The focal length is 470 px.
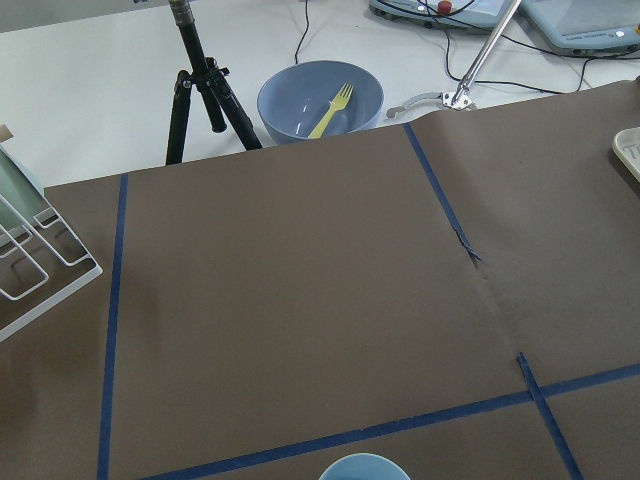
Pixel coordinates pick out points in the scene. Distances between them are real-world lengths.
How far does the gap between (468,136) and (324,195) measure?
219 mm

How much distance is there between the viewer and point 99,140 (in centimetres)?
82.9

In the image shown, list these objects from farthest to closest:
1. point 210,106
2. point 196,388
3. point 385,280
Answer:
point 210,106
point 385,280
point 196,388

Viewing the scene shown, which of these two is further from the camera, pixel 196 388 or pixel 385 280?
pixel 385 280

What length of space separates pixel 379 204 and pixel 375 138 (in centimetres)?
11.8

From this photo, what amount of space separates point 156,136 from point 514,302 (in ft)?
2.133

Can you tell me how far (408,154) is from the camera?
61.9cm

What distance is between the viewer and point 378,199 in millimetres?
577

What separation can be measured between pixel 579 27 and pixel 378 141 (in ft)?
1.885

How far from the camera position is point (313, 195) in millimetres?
587

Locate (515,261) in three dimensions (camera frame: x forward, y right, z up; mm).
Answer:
(514, 215, -21)

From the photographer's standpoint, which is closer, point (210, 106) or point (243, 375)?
point (243, 375)

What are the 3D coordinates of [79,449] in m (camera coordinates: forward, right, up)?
(0.421, -0.219, -0.188)

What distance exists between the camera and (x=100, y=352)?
477 mm

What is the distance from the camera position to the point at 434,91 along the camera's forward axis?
0.858m

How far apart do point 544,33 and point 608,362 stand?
72.7 cm

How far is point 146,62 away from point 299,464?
34.22 inches

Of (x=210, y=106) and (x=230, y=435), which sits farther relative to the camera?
(x=210, y=106)

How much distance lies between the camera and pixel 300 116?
2.535 feet

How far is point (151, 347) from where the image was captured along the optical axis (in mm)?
477

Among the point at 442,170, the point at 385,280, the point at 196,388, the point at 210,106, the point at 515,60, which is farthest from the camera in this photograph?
the point at 515,60

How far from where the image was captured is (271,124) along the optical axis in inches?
28.76

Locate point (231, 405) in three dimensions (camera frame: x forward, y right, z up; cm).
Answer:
(43.7, -8.4, -15.3)
